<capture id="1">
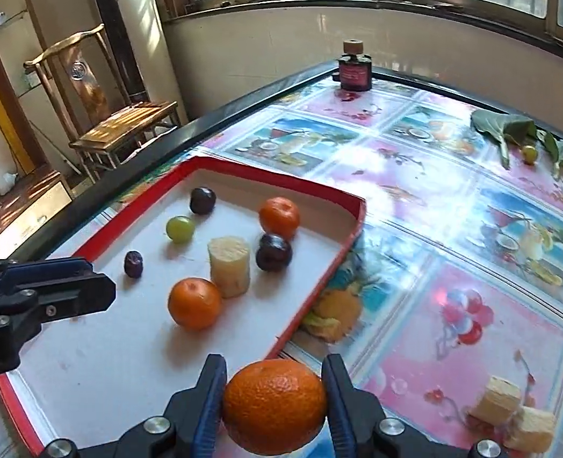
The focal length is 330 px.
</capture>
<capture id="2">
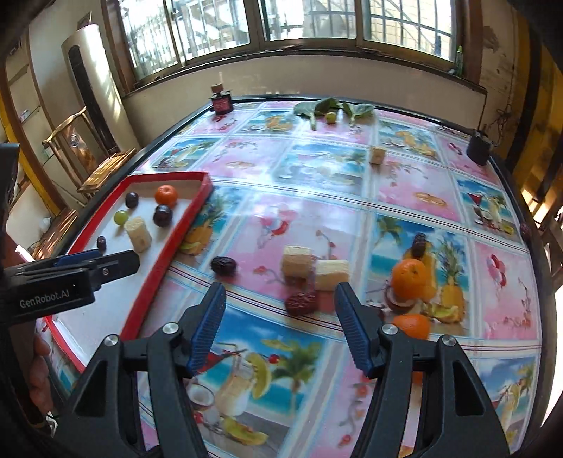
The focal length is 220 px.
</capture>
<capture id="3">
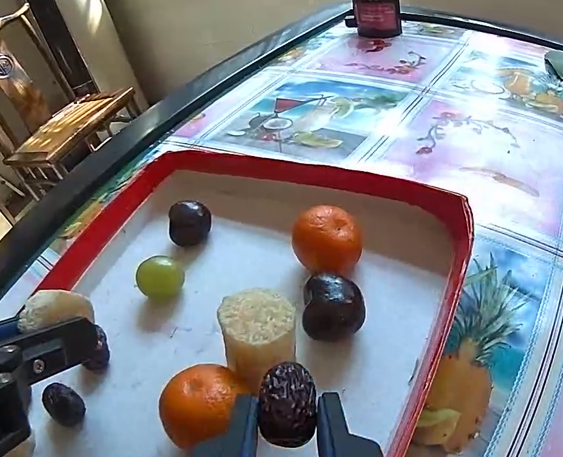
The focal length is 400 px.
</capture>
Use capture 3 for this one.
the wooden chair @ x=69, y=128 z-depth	1.210 m
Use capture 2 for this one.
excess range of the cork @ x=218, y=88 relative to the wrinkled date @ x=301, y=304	0.290 m
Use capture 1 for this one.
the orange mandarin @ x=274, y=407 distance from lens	0.086 m
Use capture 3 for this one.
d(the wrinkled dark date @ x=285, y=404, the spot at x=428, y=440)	0.067 m
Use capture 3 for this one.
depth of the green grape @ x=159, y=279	0.194 m
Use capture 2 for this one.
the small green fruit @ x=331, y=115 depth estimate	0.384 m
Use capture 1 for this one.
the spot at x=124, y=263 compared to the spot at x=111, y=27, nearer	the spot at x=124, y=263
